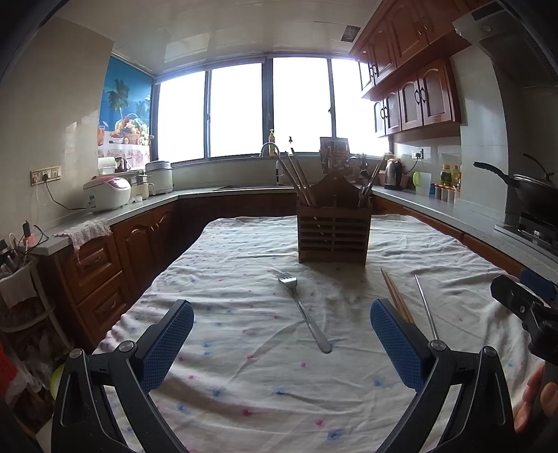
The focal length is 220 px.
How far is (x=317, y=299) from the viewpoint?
0.36 metres

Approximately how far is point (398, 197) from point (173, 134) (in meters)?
2.31

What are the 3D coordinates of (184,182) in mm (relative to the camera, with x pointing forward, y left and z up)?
(2117, 1025, 585)

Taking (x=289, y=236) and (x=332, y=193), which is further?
(x=289, y=236)

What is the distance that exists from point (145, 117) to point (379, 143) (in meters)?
2.64

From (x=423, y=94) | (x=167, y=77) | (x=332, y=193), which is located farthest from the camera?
(x=167, y=77)

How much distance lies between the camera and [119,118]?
144.7cm

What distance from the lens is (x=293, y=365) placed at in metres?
0.23

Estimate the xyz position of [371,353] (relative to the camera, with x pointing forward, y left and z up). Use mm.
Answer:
(238, -118, -152)

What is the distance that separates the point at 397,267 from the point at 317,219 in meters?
0.22

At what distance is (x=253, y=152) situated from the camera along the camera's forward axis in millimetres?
2050

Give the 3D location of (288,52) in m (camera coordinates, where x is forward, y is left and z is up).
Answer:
(1.599, -0.074, 1.861)

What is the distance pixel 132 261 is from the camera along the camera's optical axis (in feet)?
3.40

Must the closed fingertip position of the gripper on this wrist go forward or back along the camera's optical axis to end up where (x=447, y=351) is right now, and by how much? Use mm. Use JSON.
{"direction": "back", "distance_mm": 77}

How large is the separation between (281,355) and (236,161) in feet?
6.62

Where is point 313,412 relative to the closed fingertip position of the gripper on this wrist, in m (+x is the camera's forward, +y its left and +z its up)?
(0.036, -0.033, -0.143)

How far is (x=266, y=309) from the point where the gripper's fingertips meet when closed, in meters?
0.22

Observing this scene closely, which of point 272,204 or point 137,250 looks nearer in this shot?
point 137,250

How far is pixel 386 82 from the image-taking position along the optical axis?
52.73 inches

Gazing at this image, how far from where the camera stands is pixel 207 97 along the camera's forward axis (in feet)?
6.24

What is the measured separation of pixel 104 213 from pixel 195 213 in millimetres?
729

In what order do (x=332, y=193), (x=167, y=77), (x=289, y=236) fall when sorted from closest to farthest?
1. (x=332, y=193)
2. (x=289, y=236)
3. (x=167, y=77)

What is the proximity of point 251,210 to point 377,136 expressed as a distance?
152.7 centimetres

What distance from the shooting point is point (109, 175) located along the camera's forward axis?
43.02 inches

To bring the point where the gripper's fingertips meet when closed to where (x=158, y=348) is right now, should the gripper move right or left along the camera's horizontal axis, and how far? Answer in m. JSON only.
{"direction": "left", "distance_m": 0.047}

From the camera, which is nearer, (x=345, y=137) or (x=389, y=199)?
(x=389, y=199)

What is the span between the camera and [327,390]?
0.629 ft
